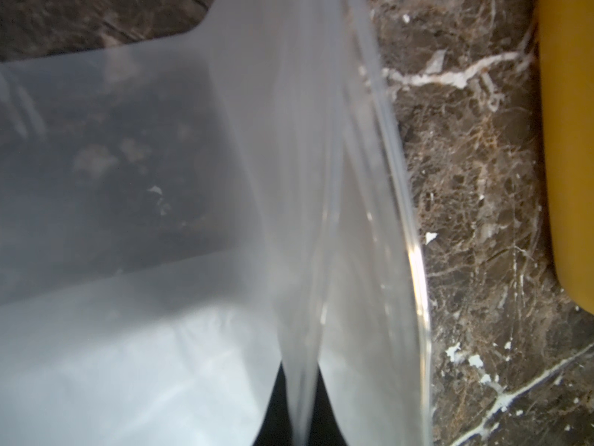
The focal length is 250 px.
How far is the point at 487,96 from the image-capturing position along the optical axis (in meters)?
0.134

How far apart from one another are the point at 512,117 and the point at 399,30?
0.084 m

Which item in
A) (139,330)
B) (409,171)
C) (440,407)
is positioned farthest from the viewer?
(440,407)

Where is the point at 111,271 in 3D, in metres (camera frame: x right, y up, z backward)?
(-0.077, -0.018, -0.102)

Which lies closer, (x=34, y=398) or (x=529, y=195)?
(x=34, y=398)

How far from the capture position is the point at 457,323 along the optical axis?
0.536 ft

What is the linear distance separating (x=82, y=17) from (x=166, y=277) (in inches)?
3.71

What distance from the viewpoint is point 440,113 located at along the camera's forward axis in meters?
0.129

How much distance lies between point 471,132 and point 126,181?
0.170 m

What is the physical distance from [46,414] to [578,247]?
27.6 centimetres

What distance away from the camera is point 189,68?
9.5 centimetres

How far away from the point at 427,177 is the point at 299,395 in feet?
0.379

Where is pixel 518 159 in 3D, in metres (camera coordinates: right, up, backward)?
(0.131, 0.036, -0.148)

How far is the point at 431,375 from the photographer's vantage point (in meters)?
0.167

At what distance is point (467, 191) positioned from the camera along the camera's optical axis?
5.65 inches

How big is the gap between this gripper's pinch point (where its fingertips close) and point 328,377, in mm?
59

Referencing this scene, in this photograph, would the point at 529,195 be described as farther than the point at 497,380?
No

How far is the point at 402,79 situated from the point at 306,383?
12.7 centimetres

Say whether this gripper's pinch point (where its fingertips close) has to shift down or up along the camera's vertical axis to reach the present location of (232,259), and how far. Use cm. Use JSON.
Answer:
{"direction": "up", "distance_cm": 3.3}

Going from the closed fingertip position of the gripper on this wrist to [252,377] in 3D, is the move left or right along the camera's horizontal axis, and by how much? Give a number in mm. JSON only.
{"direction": "left", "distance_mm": 22}

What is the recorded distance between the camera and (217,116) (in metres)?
0.101

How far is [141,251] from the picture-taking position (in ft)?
0.341

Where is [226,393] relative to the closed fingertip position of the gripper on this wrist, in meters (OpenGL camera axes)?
(-0.034, -0.032, -0.030)

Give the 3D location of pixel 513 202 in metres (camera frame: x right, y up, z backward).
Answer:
(0.133, 0.012, -0.155)

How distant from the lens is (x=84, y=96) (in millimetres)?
88

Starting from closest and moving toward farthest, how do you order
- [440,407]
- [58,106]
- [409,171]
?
[58,106] < [409,171] < [440,407]
